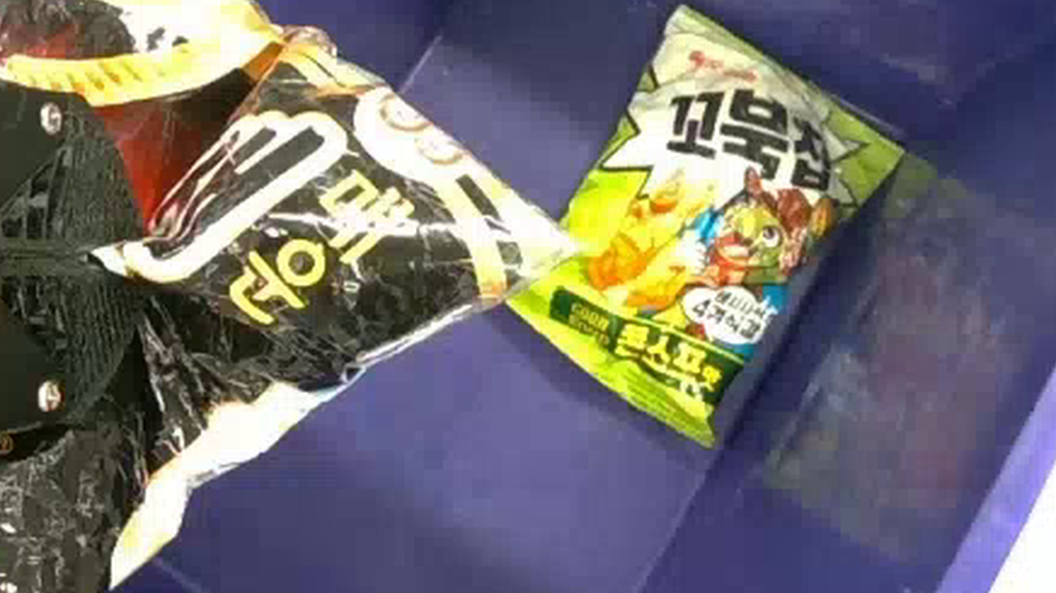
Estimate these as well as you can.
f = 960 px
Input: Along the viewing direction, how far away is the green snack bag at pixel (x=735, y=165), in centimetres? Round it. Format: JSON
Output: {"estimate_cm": 35}
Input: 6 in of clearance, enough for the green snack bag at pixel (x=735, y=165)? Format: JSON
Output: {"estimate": true}
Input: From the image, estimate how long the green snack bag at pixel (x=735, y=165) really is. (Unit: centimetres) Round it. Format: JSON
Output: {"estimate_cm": 14}
